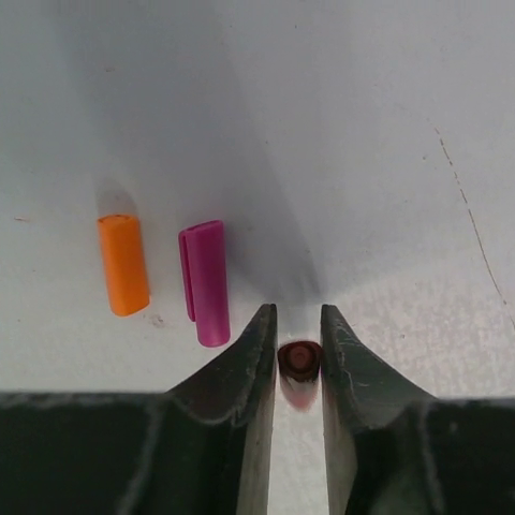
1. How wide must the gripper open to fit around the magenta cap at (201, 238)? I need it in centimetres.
around 1.4cm
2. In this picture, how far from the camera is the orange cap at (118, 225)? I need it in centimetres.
around 13.8cm
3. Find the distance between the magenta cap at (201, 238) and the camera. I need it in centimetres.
around 13.8cm
